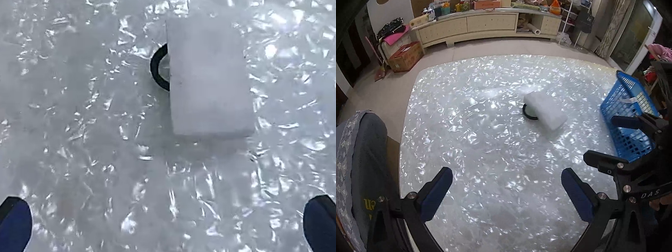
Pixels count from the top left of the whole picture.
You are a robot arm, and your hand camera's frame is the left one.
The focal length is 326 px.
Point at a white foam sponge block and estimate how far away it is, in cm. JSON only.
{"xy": [209, 78], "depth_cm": 22.9}
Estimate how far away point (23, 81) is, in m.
0.272
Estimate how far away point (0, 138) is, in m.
0.250
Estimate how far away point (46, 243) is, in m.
0.211
